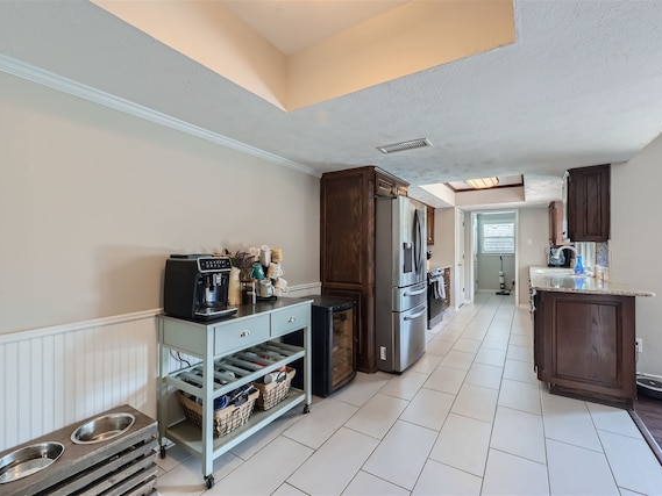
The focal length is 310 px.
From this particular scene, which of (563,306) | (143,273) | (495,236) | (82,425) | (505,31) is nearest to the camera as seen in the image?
(505,31)

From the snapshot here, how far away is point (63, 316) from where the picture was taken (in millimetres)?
1603

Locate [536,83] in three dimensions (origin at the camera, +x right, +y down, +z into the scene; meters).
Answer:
(1.06, -0.85, 1.58)

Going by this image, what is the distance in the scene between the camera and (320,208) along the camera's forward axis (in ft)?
11.4

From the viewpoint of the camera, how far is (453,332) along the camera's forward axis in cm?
459

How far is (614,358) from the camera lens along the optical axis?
98.3 inches

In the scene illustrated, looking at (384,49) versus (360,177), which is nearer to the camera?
(384,49)

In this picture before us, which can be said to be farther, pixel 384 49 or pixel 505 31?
pixel 384 49

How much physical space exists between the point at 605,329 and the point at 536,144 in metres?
1.63

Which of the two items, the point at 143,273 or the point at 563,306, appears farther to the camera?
the point at 563,306

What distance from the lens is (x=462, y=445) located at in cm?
199

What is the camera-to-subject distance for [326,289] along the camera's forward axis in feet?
11.3

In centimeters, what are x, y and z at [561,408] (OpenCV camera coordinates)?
(183, 127, 245)

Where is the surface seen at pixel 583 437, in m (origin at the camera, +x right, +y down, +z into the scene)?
(1.70, 1.27, 2.07)

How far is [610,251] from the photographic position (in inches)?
123

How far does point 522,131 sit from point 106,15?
248cm

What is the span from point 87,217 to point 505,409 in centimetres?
315

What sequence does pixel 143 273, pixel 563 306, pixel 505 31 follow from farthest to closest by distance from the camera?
pixel 563 306, pixel 143 273, pixel 505 31

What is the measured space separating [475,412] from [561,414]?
0.65 m

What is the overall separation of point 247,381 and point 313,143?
1.80m

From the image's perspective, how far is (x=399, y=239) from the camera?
3.12 metres

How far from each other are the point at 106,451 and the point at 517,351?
4046 mm

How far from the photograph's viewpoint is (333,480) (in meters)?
1.70
